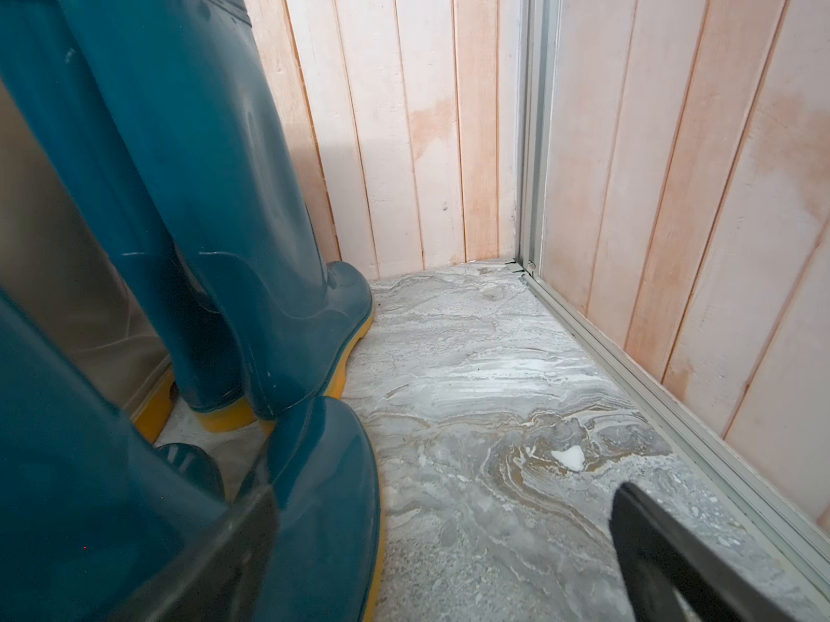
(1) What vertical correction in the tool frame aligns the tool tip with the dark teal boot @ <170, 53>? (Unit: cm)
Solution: 11.3 up
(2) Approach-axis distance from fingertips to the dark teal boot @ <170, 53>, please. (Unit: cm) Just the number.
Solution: 12.0
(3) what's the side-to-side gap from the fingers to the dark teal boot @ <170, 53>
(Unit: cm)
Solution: 12.3 left
